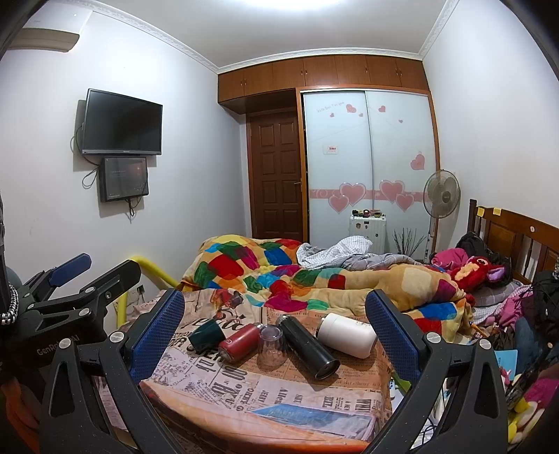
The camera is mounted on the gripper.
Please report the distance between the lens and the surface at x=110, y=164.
105.2 cm
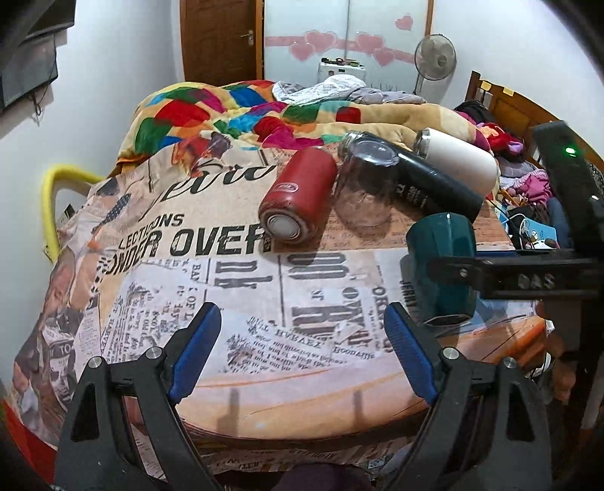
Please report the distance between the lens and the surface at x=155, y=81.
146.8 cm
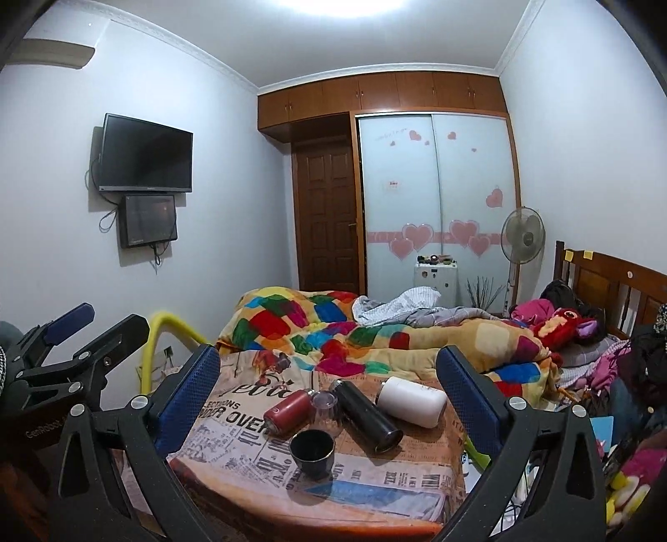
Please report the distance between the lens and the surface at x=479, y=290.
206.9 cm
